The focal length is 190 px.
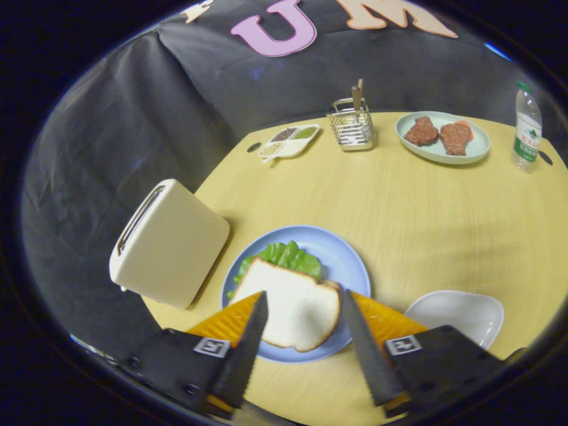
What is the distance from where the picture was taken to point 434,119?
302 mm

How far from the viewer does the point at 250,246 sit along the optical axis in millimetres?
287

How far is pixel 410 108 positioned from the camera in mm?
417

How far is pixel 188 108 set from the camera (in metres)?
0.640

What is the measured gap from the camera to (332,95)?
517 millimetres

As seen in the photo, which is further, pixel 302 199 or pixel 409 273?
pixel 302 199

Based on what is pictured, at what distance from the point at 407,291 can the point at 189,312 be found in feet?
1.196

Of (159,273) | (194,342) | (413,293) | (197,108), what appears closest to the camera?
(194,342)

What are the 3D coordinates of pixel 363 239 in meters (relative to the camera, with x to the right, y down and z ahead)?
(0.108, 0.041, 0.247)

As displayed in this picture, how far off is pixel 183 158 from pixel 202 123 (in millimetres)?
193

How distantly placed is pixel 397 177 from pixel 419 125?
0.188m

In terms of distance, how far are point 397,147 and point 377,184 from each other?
0.123 meters

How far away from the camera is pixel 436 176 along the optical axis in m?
0.242

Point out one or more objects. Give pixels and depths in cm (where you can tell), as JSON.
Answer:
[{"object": "empty white tray", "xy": [459, 313], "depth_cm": 11.2}, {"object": "greens", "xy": [286, 257], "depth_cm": 24.7}, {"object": "bread", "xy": [290, 310]}, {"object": "toaster", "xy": [168, 242], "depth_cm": 26.6}, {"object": "blue plate", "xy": [340, 260], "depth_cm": 22.4}, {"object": "meat plate", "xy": [441, 136], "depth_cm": 25.9}]

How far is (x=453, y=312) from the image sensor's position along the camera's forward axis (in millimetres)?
117

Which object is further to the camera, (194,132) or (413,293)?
(194,132)

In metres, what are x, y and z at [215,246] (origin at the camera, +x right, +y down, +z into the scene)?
(-0.127, 0.069, 0.338)

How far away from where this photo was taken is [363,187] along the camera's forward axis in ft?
0.991
